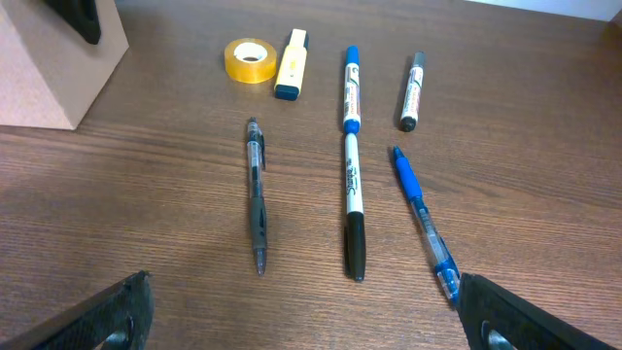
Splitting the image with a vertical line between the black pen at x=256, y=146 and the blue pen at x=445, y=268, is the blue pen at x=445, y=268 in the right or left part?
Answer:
right
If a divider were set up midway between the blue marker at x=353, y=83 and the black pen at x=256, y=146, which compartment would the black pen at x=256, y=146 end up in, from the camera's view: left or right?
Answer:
left
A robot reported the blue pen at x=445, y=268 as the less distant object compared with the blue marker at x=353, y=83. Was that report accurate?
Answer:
yes
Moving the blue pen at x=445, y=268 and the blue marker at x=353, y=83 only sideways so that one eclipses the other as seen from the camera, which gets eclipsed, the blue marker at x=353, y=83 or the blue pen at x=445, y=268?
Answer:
the blue marker
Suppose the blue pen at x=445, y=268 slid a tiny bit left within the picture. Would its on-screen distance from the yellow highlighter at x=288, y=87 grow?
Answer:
no
